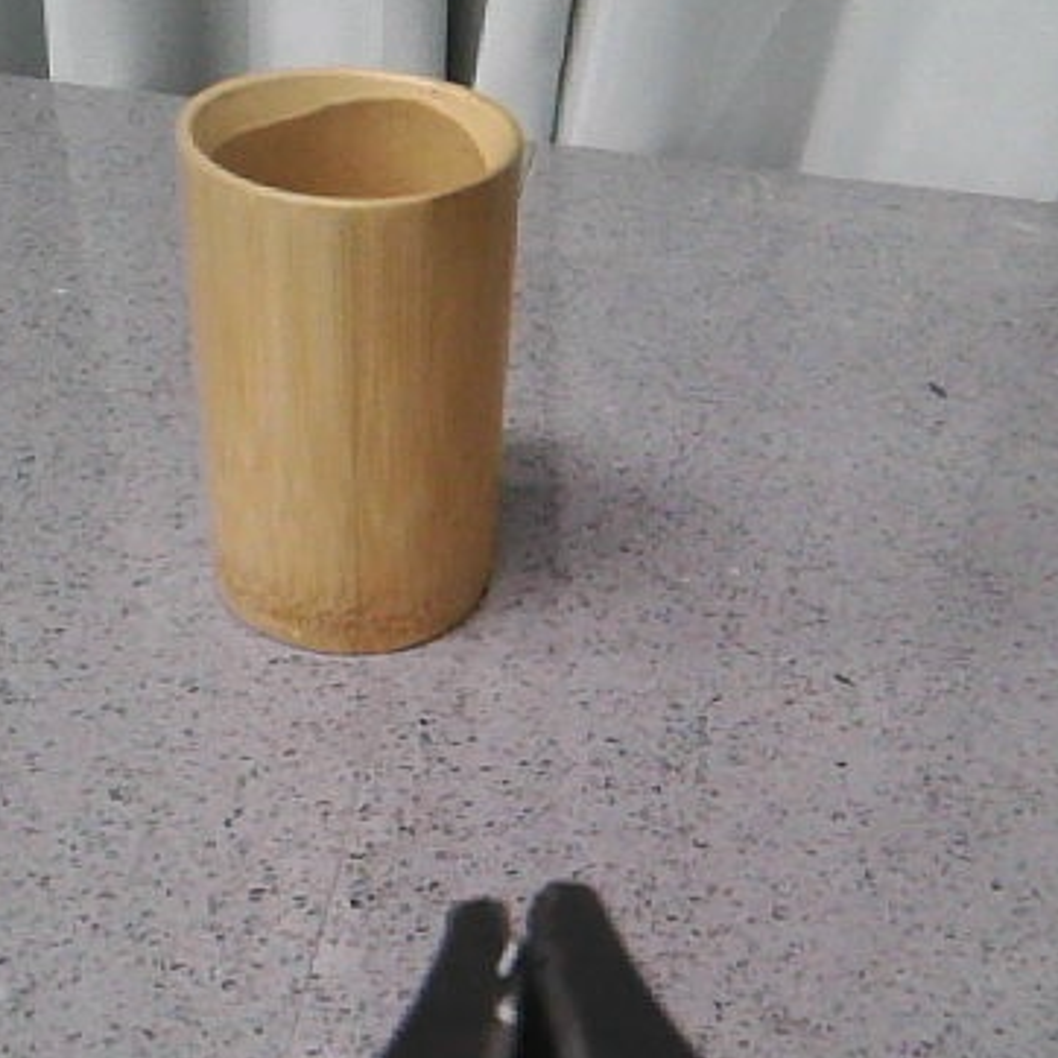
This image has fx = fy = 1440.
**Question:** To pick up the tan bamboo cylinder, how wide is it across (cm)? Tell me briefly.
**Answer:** The width of the tan bamboo cylinder is 7.4 centimetres.

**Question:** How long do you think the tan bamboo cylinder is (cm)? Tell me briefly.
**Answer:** A ruler laid along the tan bamboo cylinder would read about 14.9 centimetres.

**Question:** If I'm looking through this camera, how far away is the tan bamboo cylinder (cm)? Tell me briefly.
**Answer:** Measured from the camera, the tan bamboo cylinder is 32.6 centimetres away.

